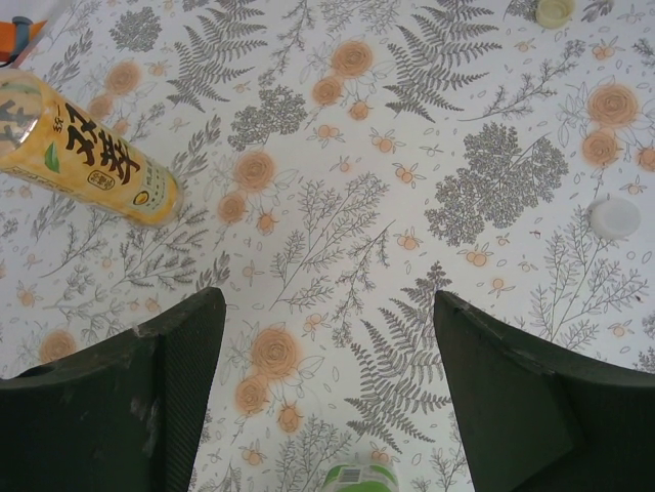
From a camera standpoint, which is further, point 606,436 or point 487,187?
point 487,187

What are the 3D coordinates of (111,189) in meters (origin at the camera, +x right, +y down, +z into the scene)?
(-0.161, -0.044, 0.302)

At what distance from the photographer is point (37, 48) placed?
1.530 feet

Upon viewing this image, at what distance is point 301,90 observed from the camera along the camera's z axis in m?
0.398

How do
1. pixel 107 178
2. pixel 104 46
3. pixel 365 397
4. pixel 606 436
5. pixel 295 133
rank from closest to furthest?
pixel 606 436
pixel 107 178
pixel 365 397
pixel 295 133
pixel 104 46

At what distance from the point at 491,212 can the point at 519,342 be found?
273 millimetres

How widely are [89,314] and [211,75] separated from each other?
0.272 metres

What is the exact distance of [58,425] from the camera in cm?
6.2

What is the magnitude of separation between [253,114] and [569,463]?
0.390m

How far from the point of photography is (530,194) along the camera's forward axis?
1.128ft

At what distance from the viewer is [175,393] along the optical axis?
0.330 ft

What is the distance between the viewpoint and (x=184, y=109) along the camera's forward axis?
1.367 ft

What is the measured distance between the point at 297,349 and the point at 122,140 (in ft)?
0.730

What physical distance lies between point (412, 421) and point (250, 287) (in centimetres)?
18.1

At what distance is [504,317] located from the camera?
0.329 metres

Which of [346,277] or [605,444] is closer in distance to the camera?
[605,444]

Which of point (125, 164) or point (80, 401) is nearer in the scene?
point (80, 401)

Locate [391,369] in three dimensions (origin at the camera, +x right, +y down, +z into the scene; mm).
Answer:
(57, 103, 337)

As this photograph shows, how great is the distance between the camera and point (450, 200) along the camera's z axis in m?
0.354

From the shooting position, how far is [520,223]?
0.341 m

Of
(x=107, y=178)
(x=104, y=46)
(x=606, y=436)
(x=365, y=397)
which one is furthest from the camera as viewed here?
(x=104, y=46)

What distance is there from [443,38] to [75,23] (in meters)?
0.418

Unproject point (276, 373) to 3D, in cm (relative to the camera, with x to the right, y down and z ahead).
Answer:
(-4.1, 11.1, 35.2)
